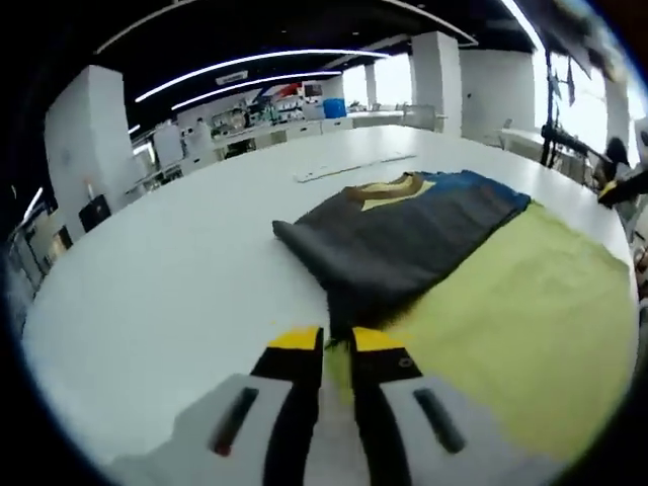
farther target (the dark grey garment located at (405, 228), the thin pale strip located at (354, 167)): thin pale strip
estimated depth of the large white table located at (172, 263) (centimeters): 22.3
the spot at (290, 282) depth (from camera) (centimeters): 17.8
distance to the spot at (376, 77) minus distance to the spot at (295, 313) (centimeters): 493.6
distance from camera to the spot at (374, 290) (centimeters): 13.6
